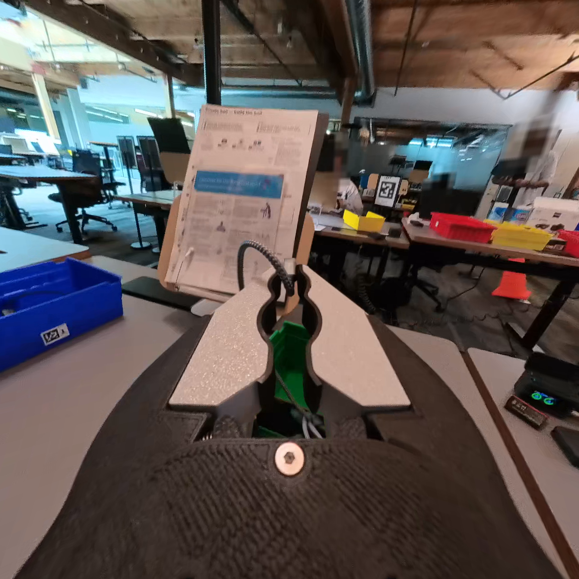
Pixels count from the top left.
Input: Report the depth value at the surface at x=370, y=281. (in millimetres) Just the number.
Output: 2618
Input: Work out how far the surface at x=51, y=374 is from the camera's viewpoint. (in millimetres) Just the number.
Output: 430
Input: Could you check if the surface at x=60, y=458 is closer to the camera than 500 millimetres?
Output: Yes
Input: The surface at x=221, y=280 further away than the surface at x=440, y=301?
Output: No
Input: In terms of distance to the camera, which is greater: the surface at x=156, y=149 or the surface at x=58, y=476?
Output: surface at x=156, y=149
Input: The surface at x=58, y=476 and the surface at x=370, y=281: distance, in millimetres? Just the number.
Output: 2611
